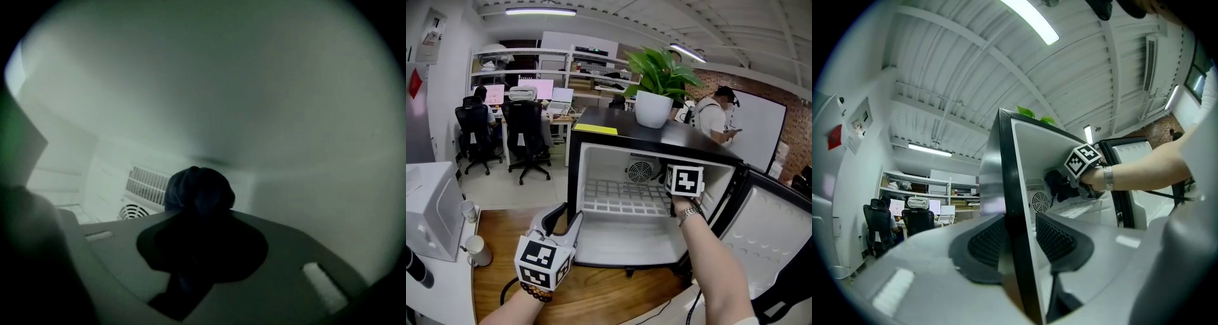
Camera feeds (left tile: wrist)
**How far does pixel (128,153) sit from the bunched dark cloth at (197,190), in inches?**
Roughly 6.1 inches

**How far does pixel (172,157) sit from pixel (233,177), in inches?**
Roughly 4.2 inches

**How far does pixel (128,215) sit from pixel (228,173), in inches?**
Roughly 7.5 inches

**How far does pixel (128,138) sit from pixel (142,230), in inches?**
Roughly 6.5 inches

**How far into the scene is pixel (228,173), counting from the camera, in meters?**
Roughly 0.150 meters

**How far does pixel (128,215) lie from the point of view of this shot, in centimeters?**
Roughly 13.1 centimeters

